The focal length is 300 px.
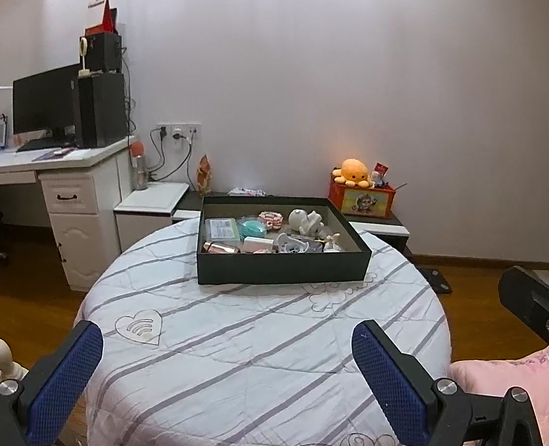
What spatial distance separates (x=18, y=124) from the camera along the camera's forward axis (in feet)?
4.14

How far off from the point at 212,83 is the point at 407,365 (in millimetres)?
1625

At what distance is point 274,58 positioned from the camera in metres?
1.42

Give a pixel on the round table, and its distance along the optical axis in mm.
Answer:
[266, 364], 318 mm

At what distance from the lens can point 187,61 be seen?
4.581ft

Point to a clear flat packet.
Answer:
[221, 228]

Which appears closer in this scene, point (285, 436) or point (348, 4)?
point (285, 436)

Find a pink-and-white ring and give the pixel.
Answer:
(271, 218)

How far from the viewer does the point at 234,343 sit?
0.34 meters

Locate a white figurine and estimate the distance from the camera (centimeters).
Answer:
(305, 221), 58.1 centimeters

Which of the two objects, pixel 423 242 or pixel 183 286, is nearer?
pixel 183 286

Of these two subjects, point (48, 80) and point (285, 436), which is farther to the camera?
point (48, 80)

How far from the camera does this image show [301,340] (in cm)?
36.0

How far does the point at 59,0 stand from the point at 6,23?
50.5 cm

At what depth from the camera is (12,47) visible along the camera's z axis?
118.3 cm

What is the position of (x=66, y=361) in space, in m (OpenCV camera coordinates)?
(-0.062, 0.043, 0.069)

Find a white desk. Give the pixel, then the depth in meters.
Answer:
(46, 168), 1.040 meters

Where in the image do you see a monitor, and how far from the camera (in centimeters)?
(46,102), 124.2 centimeters

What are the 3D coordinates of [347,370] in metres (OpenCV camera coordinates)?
(0.092, 0.170, 0.317)

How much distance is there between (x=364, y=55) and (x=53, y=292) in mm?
2148

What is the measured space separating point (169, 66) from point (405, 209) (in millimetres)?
1626

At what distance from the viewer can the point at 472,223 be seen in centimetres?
186.9

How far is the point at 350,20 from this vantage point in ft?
4.42
